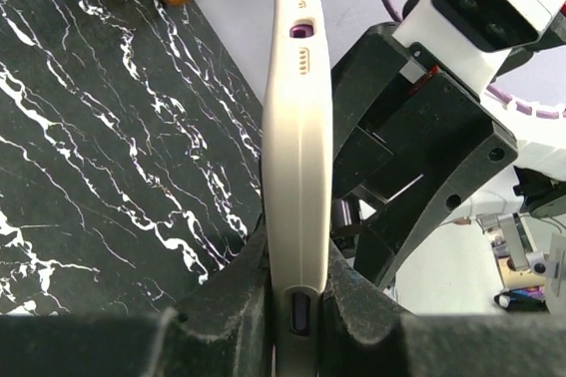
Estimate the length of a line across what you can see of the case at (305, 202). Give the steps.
Physical span ≈ 1.3 cm
Edges: (263, 202), (330, 202)
Span in the image = 330 - 263 = 67 px
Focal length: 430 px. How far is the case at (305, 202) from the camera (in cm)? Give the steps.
Distance from the camera = focal length · physical span / span in the image = 430 · 1.3 / 67 = 8.3 cm
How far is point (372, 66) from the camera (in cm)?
19.9
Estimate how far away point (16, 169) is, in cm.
32.4
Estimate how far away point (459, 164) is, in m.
0.219
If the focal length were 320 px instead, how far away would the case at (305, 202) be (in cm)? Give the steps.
Distance from the camera = focal length · physical span / span in the image = 320 · 1.3 / 67 = 6.2 cm
